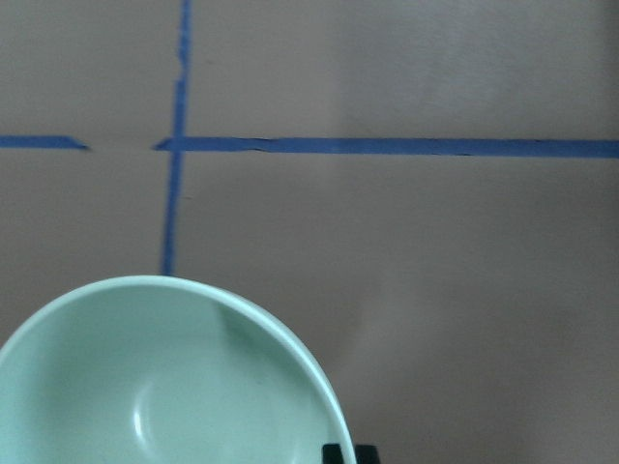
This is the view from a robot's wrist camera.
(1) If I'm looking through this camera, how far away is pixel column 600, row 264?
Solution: roughly 10.2 inches
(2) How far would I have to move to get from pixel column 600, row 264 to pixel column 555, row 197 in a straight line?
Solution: roughly 1.8 inches
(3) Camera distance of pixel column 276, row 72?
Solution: roughly 12.8 inches
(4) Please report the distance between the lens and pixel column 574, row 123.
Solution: roughly 10.5 inches
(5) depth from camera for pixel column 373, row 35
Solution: roughly 12.1 inches
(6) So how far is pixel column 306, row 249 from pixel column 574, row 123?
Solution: roughly 7.2 inches
